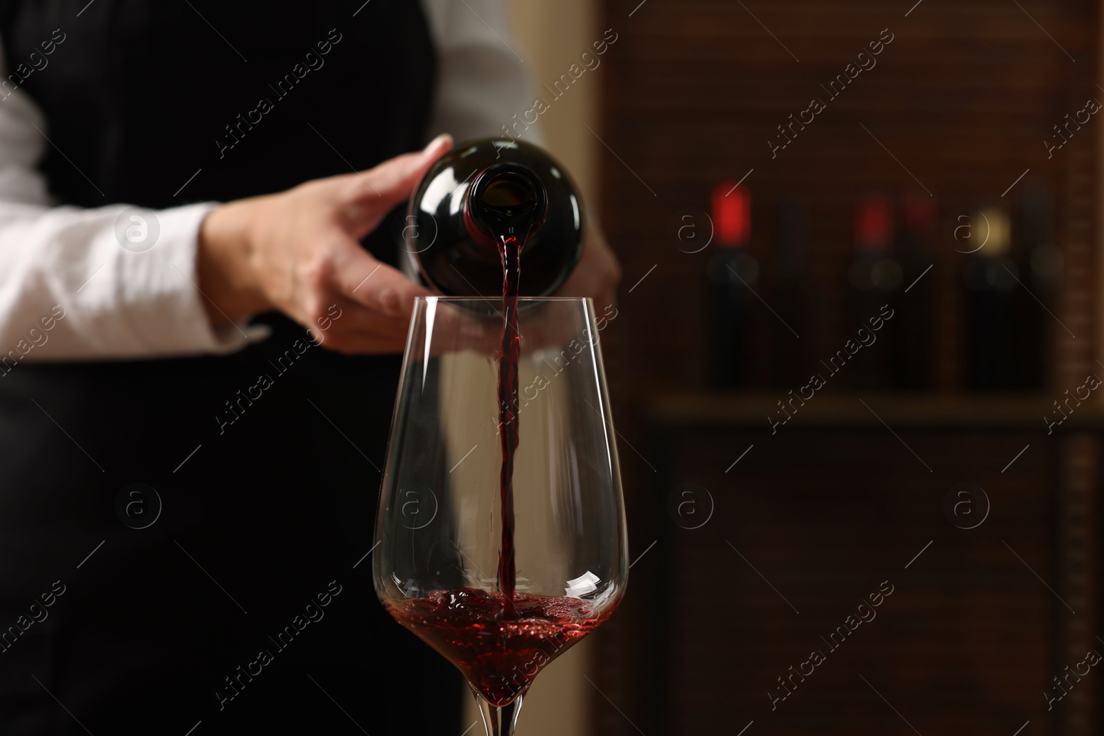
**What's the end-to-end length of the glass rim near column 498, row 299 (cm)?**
6.9cm or so.

